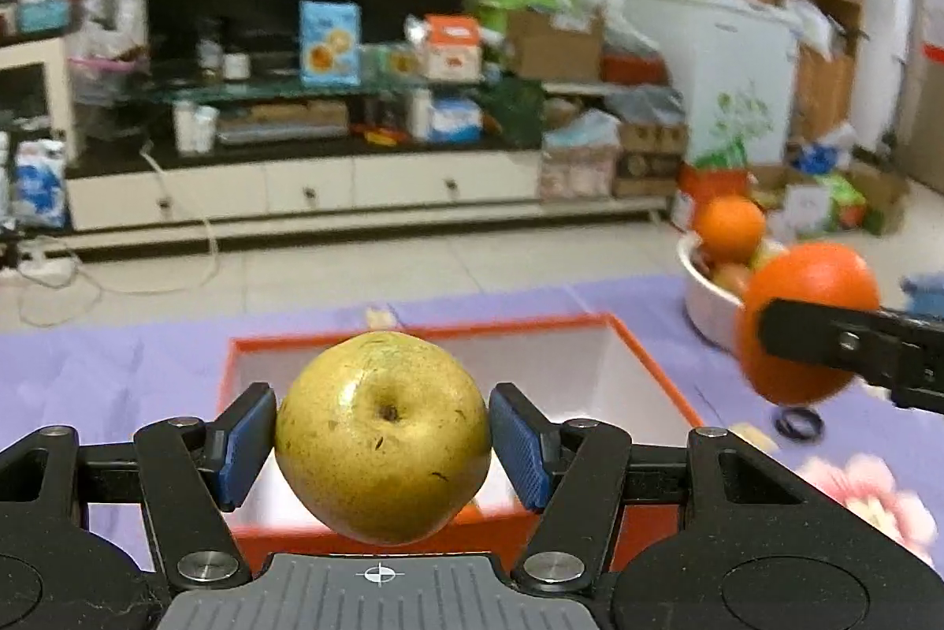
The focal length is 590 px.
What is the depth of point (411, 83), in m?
1.632
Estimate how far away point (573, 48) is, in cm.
172.2
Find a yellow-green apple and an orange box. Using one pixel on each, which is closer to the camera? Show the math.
Yellow-green apple: pixel (383, 437), depth ≈ 12.4 cm
Orange box: pixel (650, 379), depth ≈ 37.1 cm
Depths: 12.4 < 37.1
Closer to the camera: yellow-green apple
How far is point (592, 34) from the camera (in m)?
1.717
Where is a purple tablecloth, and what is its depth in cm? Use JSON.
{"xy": [76, 370], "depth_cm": 51.0}
